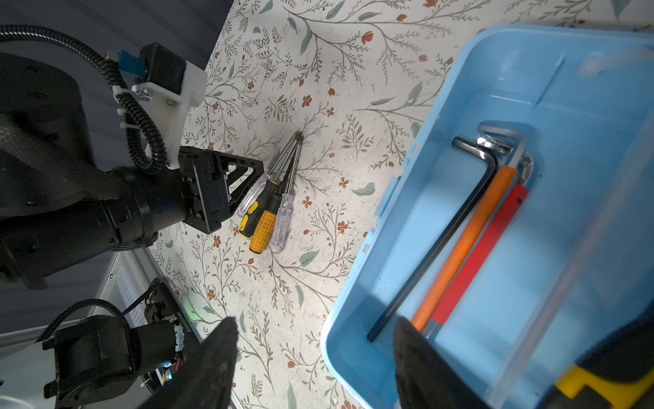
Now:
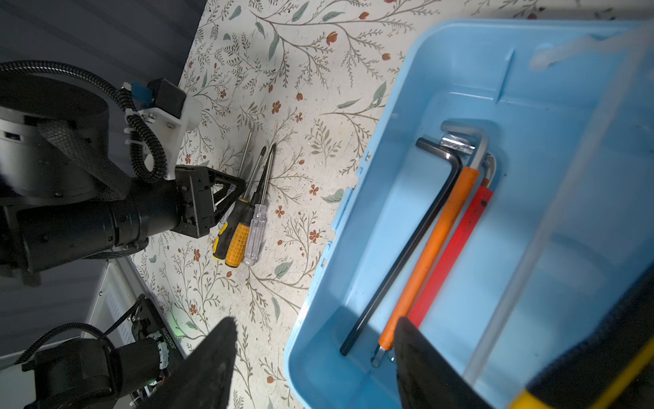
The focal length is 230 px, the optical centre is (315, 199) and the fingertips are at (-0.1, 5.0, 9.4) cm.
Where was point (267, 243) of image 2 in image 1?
[293, 232]
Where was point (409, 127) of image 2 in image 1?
[446, 127]
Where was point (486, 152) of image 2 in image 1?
[524, 153]
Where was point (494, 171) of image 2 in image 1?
[530, 171]
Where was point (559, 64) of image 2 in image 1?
[608, 72]
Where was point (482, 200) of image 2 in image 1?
[518, 198]
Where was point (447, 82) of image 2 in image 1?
[488, 86]
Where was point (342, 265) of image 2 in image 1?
[374, 258]
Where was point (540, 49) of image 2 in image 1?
[591, 57]
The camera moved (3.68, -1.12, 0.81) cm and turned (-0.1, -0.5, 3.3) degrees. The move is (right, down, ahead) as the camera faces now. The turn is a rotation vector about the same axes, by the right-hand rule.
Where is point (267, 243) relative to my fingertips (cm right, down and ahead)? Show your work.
In image 1: (293, 232)
Lens distortion: small
With the camera's turn undone = (293, 232) rotated by (0.1, 0.5, -3.3) degrees = (297, 233)
Disparity in x = 297 − 267 = 30 px
Pixels from centre = 297 − 315 = -18 px
Depth = (focal length × move right − pixels from centre × move ahead) / disparity = (230 × 3.68 − (-18) × 0.81) / 30 = (846.4 − (-14.58)) / 30 = 860.98 / 30 = 28.7 cm
Right of the camera ≈ -6.0 cm
Down from the camera ≈ 5.1 cm
Offset = (right, down, depth) − fingertips = (-6.0, 5.1, 28.7) − (-0.1, 5.0, 9.4) = (-5.9, 0.1, 19.3) cm
Would closing now pinch that exact spot? no
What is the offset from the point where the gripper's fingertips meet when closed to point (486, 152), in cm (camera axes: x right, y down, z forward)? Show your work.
In image 1: (524, 153)
Lens distortion: small
With the camera's turn undone = (524, 153) rotated by (0.1, 0.5, -3.3) degrees = (525, 140)
Disparity in x = 525 − 486 = 39 px
Pixels from centre = 525 − 315 = 210 px
Depth = (focal length × move right − pixels from centre × move ahead) / disparity = (230 × 3.68 − 210 × 0.81) / 39 = (846.4 − 170.1) / 39 = 676.3 / 39 = 17.3 cm
Right of the camera ≈ 13.0 cm
Down from the camera ≈ -3.3 cm
Offset = (right, down, depth) − fingertips = (13.0, -3.3, 17.3) − (-0.1, 5.0, 9.4) = (13.1, -8.3, 7.9) cm
Would closing now pinch that exact spot? no
